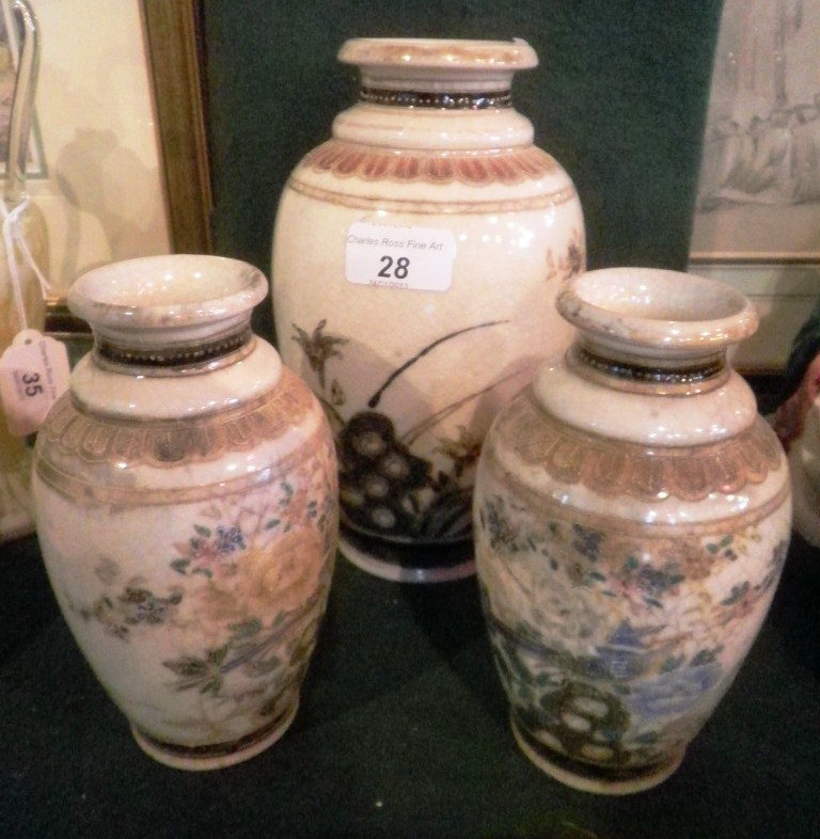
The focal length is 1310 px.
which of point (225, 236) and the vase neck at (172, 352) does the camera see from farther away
Point (225, 236) is more distant.
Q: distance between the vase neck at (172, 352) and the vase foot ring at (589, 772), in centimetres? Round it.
It's about 26 cm.
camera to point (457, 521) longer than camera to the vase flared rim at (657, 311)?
Yes
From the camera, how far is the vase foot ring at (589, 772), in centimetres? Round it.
Maybe 57 cm.
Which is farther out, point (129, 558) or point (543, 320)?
Looks like point (543, 320).
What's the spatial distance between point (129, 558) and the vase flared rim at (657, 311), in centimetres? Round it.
I'd say 24 cm.
